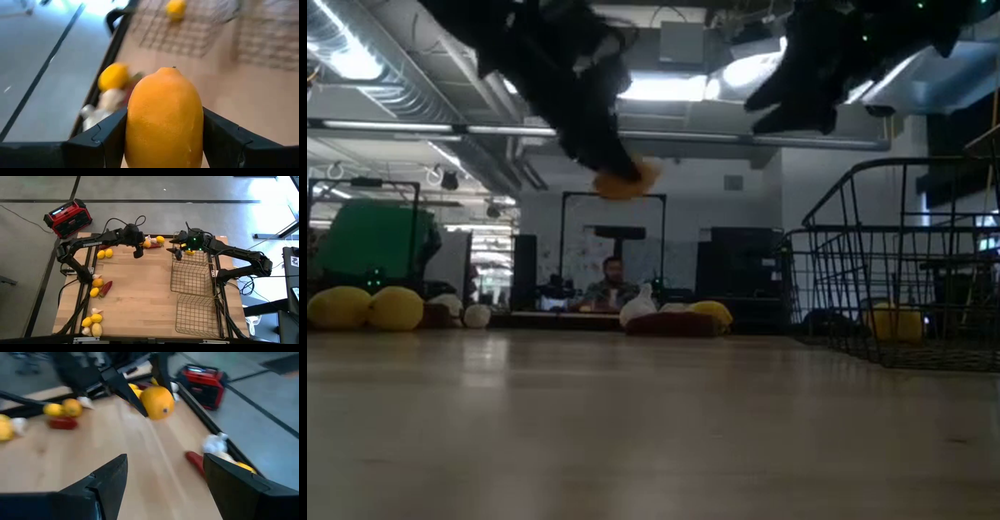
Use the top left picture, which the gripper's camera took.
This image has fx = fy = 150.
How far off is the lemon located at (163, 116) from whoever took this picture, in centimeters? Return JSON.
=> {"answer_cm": 7.5}
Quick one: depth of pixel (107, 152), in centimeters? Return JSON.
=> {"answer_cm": 6.5}
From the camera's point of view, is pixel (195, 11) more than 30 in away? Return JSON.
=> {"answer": false}
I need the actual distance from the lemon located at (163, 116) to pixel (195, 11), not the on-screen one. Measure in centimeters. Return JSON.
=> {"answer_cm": 41.7}
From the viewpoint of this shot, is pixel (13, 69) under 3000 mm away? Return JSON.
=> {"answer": true}
